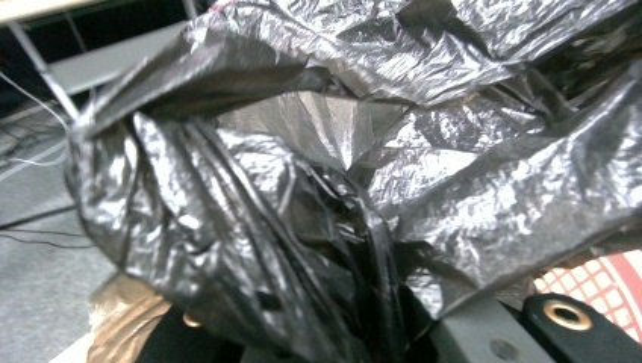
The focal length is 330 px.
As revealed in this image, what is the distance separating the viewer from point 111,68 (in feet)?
5.641

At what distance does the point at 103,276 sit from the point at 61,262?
7.79 inches

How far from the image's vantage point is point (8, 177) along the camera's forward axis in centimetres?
155.8

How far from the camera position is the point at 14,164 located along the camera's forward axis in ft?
5.327

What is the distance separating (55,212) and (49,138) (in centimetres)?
60.6

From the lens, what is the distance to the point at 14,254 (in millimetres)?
1264

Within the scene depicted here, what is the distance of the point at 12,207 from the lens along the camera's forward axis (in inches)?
56.25

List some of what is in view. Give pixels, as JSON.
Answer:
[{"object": "crumpled film", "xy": [318, 188]}]

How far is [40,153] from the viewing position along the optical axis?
1.673 m

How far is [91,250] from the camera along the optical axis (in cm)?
126.9

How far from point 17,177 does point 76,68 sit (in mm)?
618

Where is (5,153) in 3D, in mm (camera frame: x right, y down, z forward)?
(-1623, -146, 1678)

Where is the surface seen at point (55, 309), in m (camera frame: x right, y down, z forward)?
(-0.907, 0.436, 1.112)

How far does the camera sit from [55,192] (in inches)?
58.46
